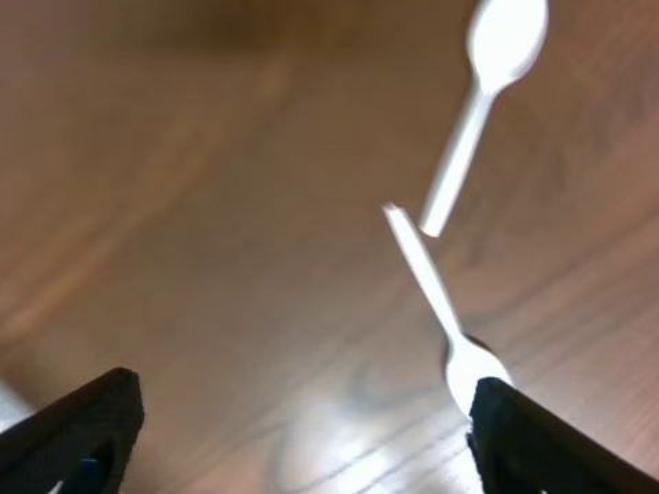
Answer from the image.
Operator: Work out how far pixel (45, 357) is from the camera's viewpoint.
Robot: 13.1 inches
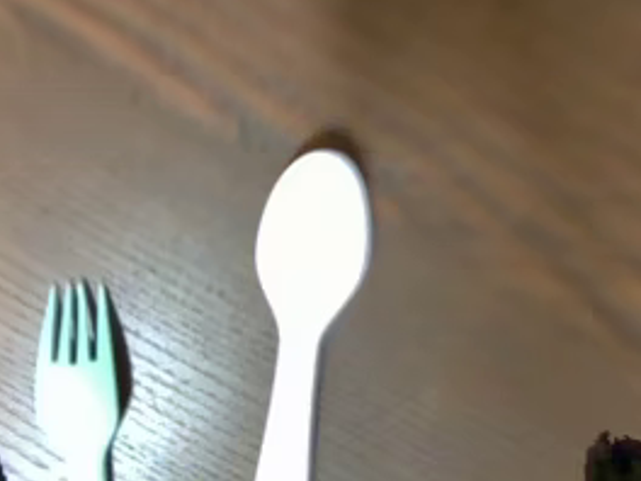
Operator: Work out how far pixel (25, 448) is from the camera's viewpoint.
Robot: 10.2 inches
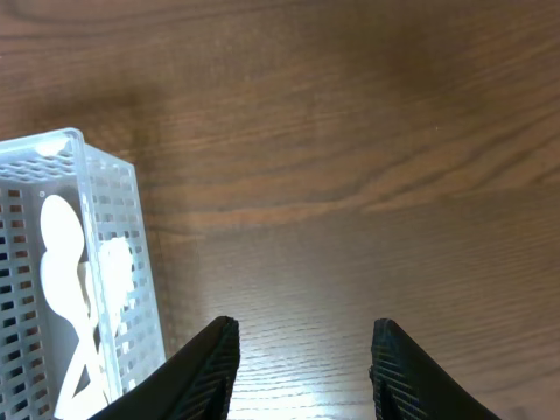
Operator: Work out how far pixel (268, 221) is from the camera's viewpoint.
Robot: 13.1 inches
